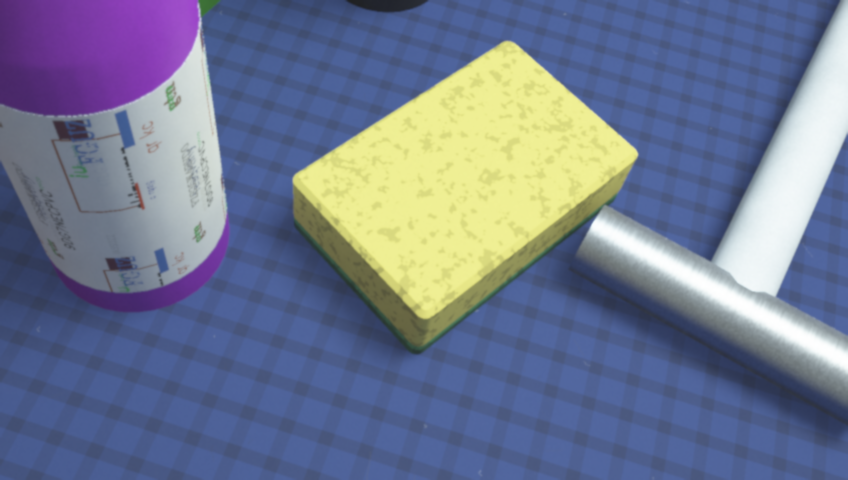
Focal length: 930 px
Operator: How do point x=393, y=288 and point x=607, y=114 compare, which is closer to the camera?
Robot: point x=393, y=288
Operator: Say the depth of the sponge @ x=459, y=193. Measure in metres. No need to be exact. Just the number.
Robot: 0.31
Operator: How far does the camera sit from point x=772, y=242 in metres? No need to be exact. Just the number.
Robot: 0.33
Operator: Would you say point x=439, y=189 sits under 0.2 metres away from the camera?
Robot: No.
